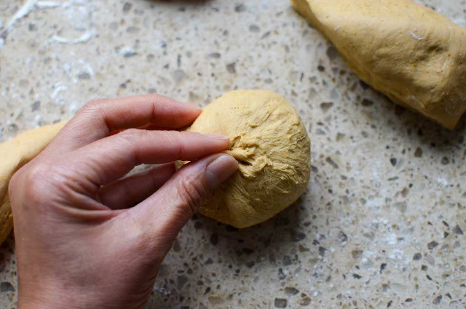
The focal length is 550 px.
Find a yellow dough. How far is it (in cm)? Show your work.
Location: (257, 155)
Endpoints: (256, 90), (257, 223)
Span in the image = √((257 - 256)² + (223 - 90)²) = 133 px
True span ≈ 7.2 cm
Distance from the camera = focal length × true span / span in the image = 550 × 7.2 / 133 = 29.8 cm
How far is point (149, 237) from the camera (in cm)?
26.6
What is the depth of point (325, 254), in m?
0.338
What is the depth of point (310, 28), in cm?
36.7
